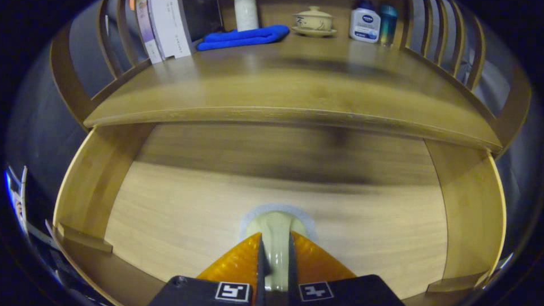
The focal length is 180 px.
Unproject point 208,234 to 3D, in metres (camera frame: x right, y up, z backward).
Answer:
(-0.067, -0.097, -0.165)

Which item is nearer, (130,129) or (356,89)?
(356,89)

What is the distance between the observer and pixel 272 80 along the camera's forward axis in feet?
0.441

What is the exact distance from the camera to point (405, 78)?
145 mm

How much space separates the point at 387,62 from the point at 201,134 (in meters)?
0.302

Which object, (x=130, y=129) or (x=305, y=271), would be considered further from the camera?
(x=130, y=129)

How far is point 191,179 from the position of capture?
216 millimetres

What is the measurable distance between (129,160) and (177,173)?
117 millimetres

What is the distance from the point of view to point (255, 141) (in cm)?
24.8

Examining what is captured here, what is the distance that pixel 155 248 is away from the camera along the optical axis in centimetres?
15.1

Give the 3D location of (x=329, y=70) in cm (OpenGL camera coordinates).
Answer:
(5.2, 8.9, -14.6)

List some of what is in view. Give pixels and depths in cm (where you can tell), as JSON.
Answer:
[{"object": "folded blue cloth", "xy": [244, 37], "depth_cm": 22.8}, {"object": "wooden drawer", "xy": [87, 193]}, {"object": "white pump bottle", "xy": [246, 8]}, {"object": "countertop", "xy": [279, 89], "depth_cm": 12.3}, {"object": "teal cup", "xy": [388, 22]}, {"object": "saucer", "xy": [314, 32], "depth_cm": 25.3}]

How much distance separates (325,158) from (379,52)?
23.8cm

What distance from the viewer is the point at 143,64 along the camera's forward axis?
9.34 inches

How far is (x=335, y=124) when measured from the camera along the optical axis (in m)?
0.105

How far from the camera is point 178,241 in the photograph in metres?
0.159

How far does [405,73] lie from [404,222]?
207 mm

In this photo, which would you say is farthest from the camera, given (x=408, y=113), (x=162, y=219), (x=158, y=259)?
(x=162, y=219)
